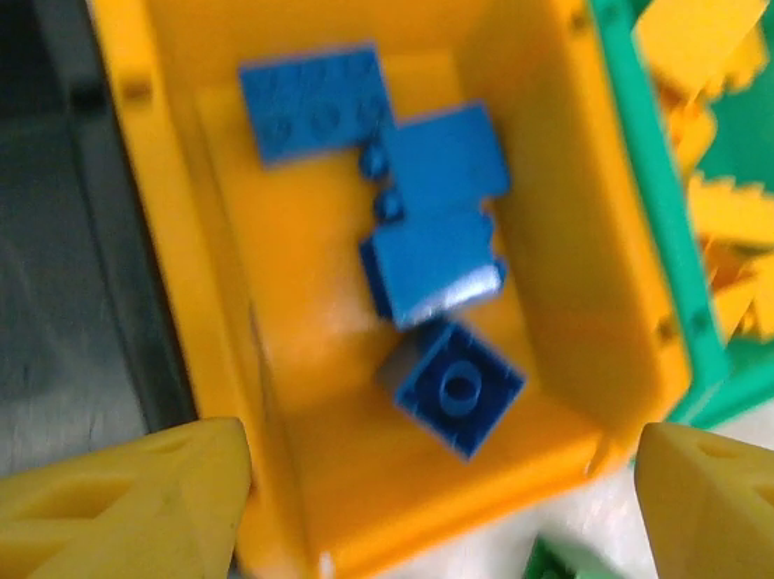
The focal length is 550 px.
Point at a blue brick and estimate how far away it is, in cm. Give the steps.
Pixel: (430, 267)
Edge pixels: (370, 284), (488, 248)
Apparent span = sqrt((488 - 370)^2 + (284 - 248)^2) = 123 px
Physical span ≈ 4.1 cm
Depth = focal length * physical span / apparent span = 550 * 4.1 / 123 = 18.3 cm
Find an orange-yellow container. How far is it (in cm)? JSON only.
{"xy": [470, 4], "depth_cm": 17.2}
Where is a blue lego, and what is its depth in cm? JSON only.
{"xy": [442, 375], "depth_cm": 17.0}
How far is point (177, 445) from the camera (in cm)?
8.1
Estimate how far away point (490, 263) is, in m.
0.183
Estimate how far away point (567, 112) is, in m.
0.155
